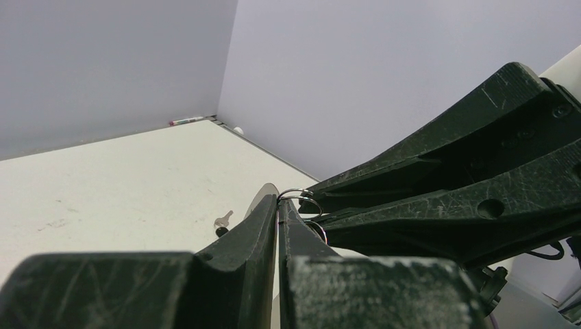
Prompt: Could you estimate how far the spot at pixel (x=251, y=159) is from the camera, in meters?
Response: Approximately 0.796 meters.

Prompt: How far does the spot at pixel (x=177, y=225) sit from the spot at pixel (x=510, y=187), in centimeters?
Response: 49.6 centimeters or so.

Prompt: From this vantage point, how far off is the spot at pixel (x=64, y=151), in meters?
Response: Roughly 0.604 meters.

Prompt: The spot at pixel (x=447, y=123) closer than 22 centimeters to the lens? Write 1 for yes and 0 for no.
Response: 1

